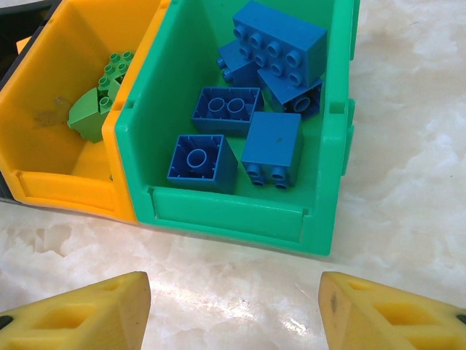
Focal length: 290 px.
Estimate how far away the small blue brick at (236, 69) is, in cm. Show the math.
Actual size ~ 2.4 cm
Edge pixels: (224, 79), (249, 59)
Size in pixels = sqrt((249 - 224)**2 + (79 - 59)**2) = 32 px
Distance from the camera = focal length * actual size / size in pixels = 290 * 2.4 / 32 = 21.8 cm
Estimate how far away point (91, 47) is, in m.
0.265
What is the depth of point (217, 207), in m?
0.160
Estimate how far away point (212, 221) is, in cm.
16.4
